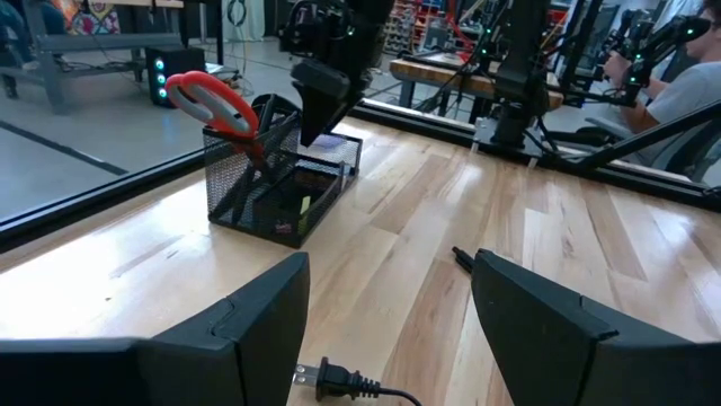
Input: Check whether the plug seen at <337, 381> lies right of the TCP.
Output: No.
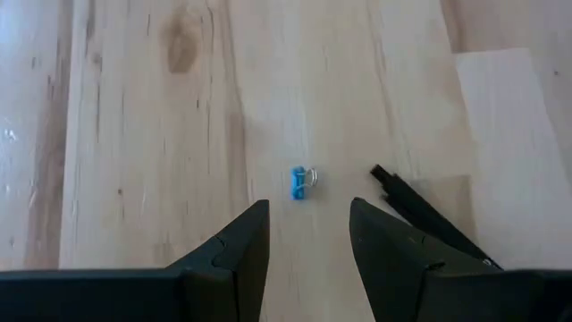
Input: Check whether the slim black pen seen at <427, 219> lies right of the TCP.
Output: Yes.
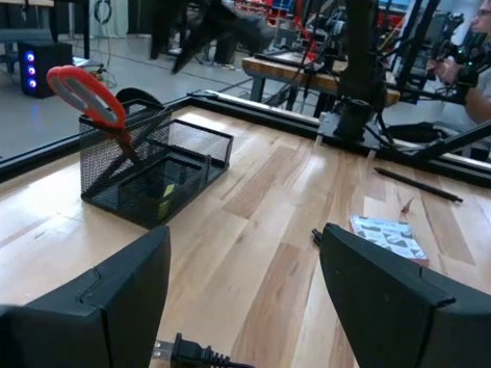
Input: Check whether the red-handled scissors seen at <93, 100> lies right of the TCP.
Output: No.
